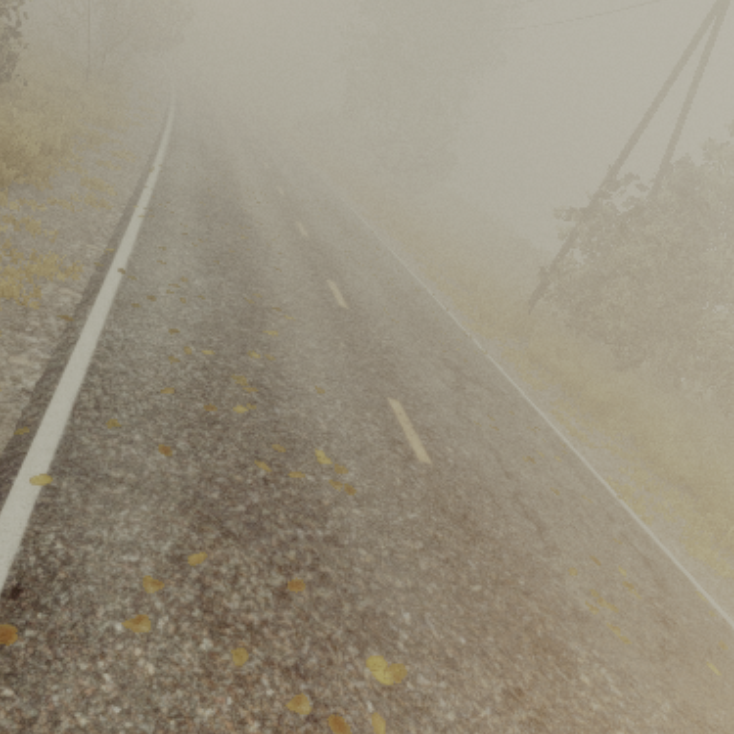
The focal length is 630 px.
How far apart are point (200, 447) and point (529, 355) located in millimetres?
11305

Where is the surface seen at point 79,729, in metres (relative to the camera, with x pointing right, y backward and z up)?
(-1.36, -2.86, -1.72)

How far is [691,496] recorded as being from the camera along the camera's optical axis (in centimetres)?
1097

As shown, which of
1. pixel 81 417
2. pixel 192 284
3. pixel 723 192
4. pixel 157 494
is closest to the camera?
pixel 157 494

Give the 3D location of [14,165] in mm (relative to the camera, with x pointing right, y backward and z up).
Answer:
(-5615, -10531, 3158)

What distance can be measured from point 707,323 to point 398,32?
30.3 meters

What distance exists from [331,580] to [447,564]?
48.5 inches

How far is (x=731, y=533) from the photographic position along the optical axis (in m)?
9.25

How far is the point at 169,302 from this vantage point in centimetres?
821

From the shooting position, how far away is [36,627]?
328cm

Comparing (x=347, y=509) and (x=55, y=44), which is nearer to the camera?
(x=347, y=509)

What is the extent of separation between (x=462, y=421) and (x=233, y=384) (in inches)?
133

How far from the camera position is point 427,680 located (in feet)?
12.9

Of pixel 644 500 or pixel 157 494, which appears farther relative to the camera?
pixel 644 500

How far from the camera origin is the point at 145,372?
628 centimetres

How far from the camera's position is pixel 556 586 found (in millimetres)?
5681

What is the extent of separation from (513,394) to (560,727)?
774 cm

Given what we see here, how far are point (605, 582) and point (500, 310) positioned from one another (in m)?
13.9

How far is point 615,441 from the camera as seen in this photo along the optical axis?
40.1 ft

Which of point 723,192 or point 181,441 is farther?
point 723,192

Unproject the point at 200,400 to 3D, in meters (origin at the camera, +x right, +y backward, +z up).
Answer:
(-1.62, -6.18, -0.36)

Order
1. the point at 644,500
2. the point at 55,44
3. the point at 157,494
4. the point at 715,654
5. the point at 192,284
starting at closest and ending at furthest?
1. the point at 157,494
2. the point at 715,654
3. the point at 192,284
4. the point at 644,500
5. the point at 55,44
